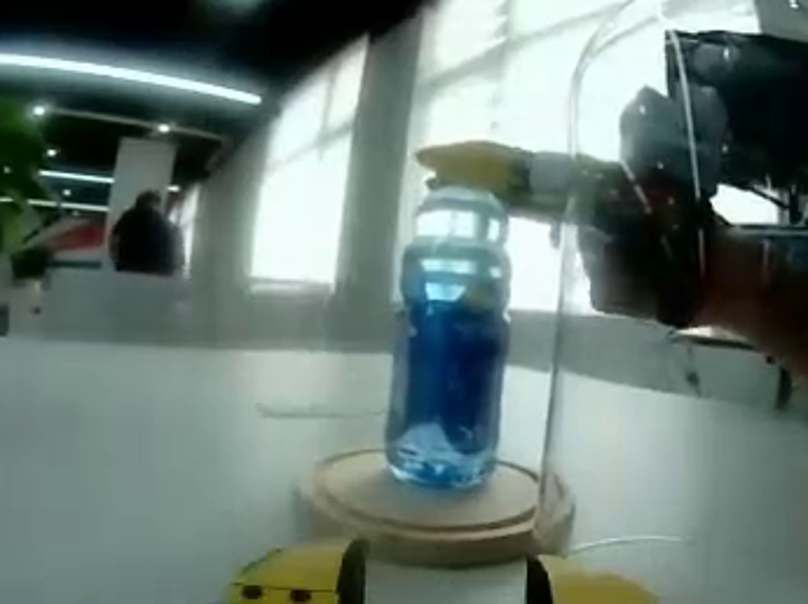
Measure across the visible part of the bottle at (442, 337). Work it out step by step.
Physical size ~ 6.5 cm
Endpoints: (399, 333), (507, 343)
Size in the image = sqrt((507 - 399)**2 + (343 - 333)**2) = 108 px
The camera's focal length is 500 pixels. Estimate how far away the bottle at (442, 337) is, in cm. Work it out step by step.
Depth = focal length * physical size / size in the image = 500 * 6.5 / 108 = 30.1 cm
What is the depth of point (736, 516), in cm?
31.6
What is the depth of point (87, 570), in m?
0.158
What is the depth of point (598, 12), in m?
1.530
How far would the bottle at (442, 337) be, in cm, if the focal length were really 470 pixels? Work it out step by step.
Depth = focal length * physical size / size in the image = 470 * 6.5 / 108 = 28.3 cm
